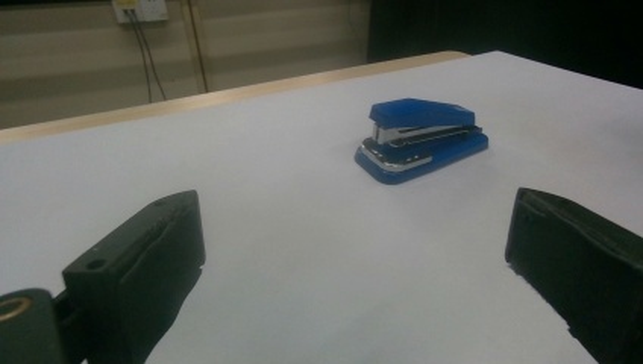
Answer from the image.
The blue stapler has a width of sixty-six millimetres.
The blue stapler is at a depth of two hundred ninety-eight millimetres.
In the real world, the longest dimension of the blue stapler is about one hundred eighteen millimetres.
